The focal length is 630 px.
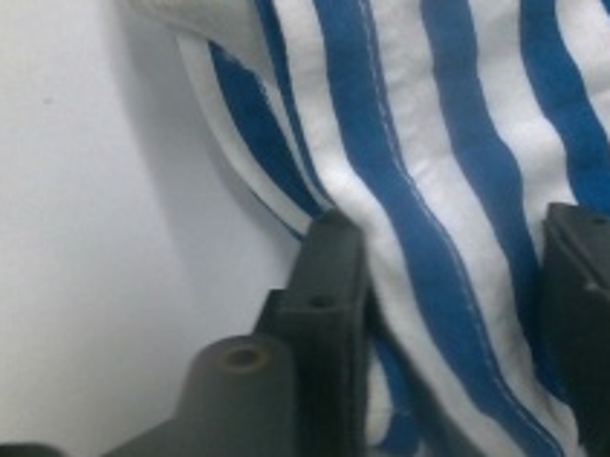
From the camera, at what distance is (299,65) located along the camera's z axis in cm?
10.0

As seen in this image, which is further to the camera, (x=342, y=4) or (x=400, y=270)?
(x=342, y=4)

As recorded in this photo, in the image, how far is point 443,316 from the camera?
8.9cm

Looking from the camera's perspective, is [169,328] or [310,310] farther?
[169,328]

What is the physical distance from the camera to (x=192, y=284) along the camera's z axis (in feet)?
0.381

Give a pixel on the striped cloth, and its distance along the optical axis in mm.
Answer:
(469,305), 90 mm

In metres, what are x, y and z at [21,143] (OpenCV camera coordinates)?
(-0.055, -0.017, 0.132)

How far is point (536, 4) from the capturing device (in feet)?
0.407

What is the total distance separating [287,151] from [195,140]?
0.081 feet

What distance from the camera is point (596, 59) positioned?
122mm

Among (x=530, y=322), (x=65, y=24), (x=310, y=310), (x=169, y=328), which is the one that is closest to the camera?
(x=310, y=310)

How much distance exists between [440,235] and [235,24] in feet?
0.155

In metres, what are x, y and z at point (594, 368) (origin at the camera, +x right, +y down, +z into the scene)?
(0.036, 0.018, 0.074)

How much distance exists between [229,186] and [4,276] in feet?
0.142

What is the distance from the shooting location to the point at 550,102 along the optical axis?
121 mm

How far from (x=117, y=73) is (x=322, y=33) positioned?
0.049 meters

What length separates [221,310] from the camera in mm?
114

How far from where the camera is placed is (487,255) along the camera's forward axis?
0.092 metres
